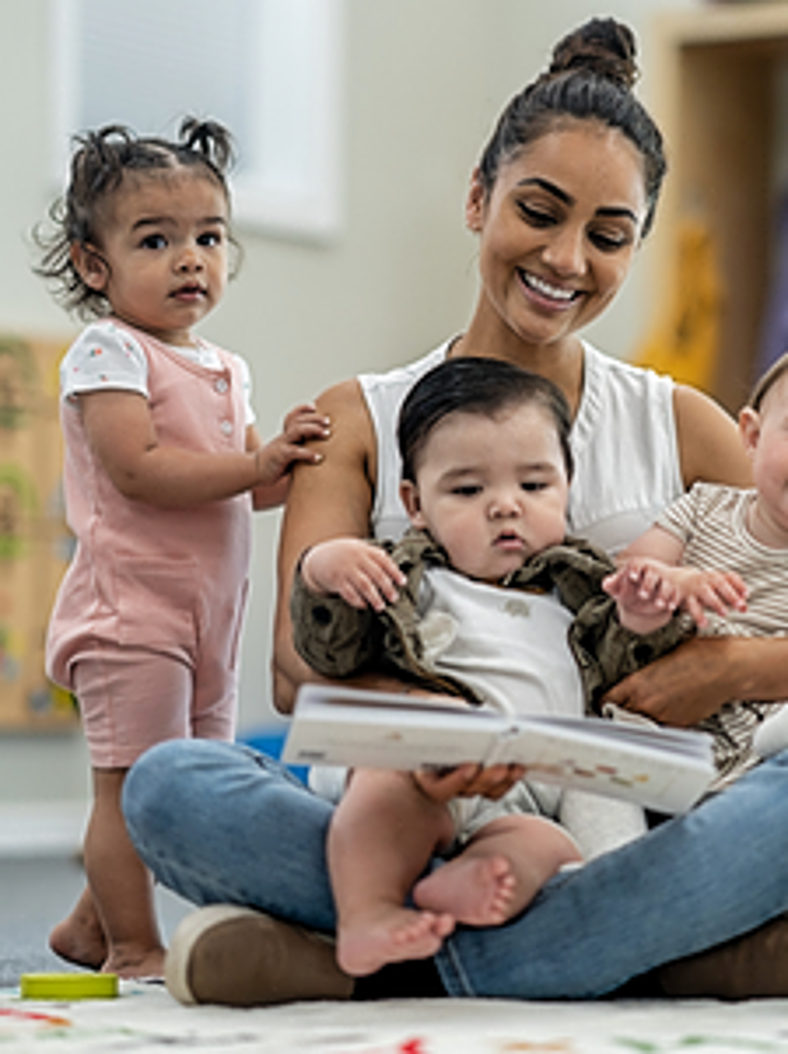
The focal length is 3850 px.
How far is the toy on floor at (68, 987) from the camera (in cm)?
337.0
